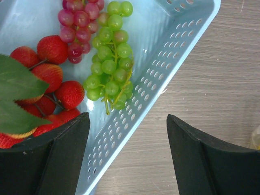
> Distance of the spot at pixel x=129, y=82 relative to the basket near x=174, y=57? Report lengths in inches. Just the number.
2.6
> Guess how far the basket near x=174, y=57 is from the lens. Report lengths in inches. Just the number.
7.1
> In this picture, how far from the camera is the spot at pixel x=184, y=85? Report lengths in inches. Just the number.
10.8
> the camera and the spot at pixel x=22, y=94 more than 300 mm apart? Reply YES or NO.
NO
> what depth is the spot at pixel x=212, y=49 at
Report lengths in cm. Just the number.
26.5
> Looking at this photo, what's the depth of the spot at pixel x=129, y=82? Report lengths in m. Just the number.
0.211
